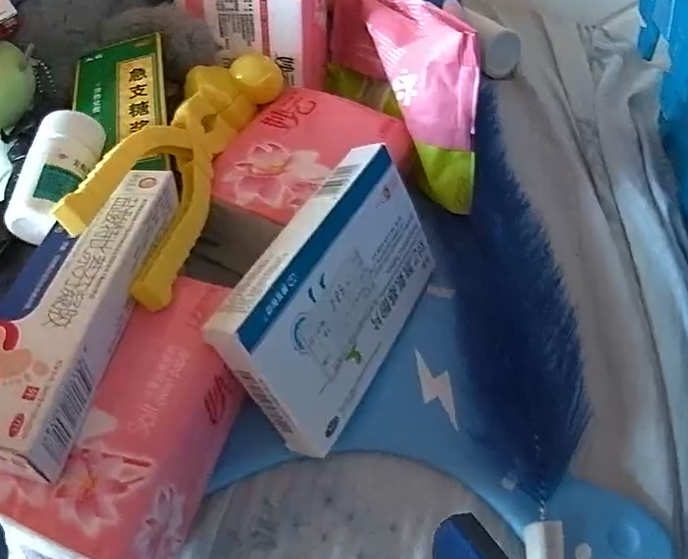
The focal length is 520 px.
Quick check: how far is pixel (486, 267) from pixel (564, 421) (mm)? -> 85
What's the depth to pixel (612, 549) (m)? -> 0.175
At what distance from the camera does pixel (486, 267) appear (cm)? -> 25.4
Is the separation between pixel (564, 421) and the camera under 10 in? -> Yes.
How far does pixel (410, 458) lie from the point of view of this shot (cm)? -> 20.5
